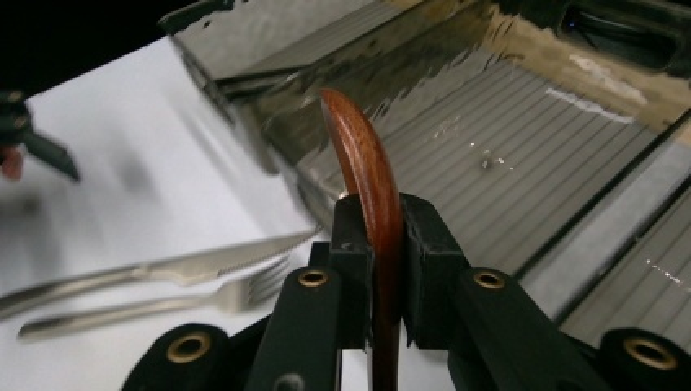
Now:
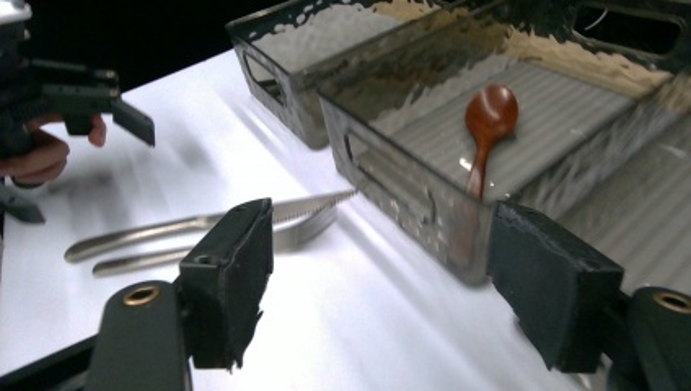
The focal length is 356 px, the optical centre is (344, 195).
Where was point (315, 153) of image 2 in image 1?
[270, 179]
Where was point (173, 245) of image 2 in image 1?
[112, 301]
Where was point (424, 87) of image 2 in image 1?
[393, 97]
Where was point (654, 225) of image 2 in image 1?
[631, 283]
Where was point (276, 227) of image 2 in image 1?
[227, 277]
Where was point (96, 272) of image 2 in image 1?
[23, 336]
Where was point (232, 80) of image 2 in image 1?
[179, 74]
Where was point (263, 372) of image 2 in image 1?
out of view
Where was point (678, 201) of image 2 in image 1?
[658, 251]
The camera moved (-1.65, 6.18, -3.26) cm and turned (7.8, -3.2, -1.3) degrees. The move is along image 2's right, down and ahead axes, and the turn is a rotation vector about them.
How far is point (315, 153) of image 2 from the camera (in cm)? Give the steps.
Match in image 1: (270, 179)
Lens distortion: small
With the camera's turn undone = (270, 179) rotated by (-7.8, 3.2, 1.3) degrees = (290, 226)
Parallax in y = 226 - 153 = 73 px
Pixels from centre = 226 - 195 = 31 px
Depth = (focal length * move down - pixels from centre * move ahead) / parallax = (356 * 6.18 - 31 * (-3.26)) / 73 = (2200.08 - (-101.06)) / 73 = 2301.14 / 73 = 31.5 cm
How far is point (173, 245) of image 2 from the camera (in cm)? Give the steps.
Match in image 1: (112, 301)
Lens distortion: small
With the camera's turn undone = (112, 301) rotated by (-7.8, 3.2, 1.3) degrees = (126, 346)
Parallax in y = 346 - 245 = 101 px
Pixels from centre = 346 - 195 = 151 px
Depth = (focal length * move down - pixels from centre * move ahead) / parallax = (356 * 6.18 - 151 * (-3.26)) / 101 = (2200.08 - (-492.26)) / 101 = 2692.34 / 101 = 26.7 cm
